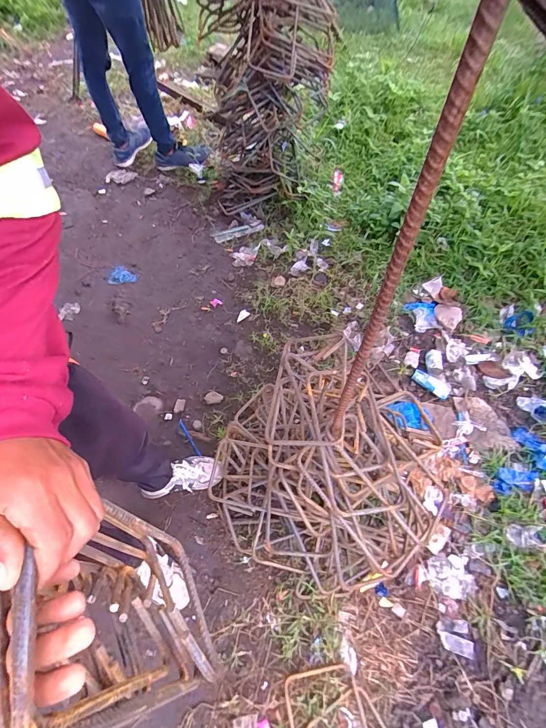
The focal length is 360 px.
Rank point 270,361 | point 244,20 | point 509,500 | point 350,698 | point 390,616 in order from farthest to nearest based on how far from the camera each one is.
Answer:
point 244,20 → point 270,361 → point 509,500 → point 390,616 → point 350,698

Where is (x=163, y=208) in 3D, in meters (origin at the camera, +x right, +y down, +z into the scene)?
(-0.616, -0.877, 2.005)

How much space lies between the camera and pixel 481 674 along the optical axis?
915 mm

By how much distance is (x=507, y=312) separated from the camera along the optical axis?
1543 mm

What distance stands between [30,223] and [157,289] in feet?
4.79

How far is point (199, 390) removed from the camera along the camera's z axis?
4.499ft

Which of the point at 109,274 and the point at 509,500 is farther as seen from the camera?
the point at 109,274

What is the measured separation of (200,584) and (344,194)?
2.03 meters

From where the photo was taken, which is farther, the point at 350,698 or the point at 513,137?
the point at 513,137

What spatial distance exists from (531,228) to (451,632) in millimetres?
1632

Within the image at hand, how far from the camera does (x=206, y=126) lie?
92.91 inches

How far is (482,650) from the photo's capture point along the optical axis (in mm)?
936

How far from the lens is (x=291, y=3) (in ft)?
5.09

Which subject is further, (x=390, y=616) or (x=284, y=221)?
(x=284, y=221)

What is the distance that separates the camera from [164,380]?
1.40m

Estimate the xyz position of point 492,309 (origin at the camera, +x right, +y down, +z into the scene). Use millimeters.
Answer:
(955, -237, 1550)

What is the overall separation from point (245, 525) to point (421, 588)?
0.53 metres

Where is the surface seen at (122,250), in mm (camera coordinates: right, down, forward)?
(-774, -581, 1827)

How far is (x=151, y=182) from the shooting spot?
210.4 centimetres

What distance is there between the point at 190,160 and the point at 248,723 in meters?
2.47

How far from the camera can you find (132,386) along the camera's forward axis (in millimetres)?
1384

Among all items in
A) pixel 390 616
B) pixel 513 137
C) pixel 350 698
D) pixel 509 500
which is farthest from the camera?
pixel 513 137

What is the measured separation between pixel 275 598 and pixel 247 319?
1.03m
